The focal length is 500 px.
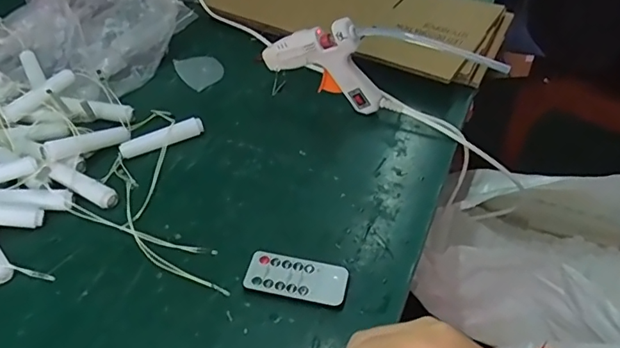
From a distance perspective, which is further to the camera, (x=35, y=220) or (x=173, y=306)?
(x=35, y=220)

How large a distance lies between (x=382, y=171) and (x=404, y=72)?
0.526ft

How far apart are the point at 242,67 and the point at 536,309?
0.515m

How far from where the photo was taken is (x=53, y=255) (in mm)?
453

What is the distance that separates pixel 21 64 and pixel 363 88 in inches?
16.51

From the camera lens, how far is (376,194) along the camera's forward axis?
501mm

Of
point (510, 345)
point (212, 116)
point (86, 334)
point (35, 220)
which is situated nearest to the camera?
point (86, 334)

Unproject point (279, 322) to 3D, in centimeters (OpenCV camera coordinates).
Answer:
(-2.4, 11.9, 40.2)

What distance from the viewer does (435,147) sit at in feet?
1.819

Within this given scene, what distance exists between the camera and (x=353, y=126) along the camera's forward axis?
58.4cm

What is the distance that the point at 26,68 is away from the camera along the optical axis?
2.019 ft

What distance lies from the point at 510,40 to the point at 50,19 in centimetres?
129.0

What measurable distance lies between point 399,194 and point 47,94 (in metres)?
0.401

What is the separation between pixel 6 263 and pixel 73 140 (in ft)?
0.452

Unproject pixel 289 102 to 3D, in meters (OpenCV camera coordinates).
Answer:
(-0.025, -0.089, 0.618)

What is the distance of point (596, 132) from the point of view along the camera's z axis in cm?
136.8

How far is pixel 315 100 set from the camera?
609 millimetres

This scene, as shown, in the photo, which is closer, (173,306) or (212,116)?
(173,306)

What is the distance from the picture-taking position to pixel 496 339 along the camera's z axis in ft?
2.382

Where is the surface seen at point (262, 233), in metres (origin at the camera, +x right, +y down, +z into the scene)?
(-0.044, 0.055, 0.467)

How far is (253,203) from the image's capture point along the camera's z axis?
49.6cm

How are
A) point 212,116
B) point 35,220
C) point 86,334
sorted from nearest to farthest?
point 86,334 < point 35,220 < point 212,116
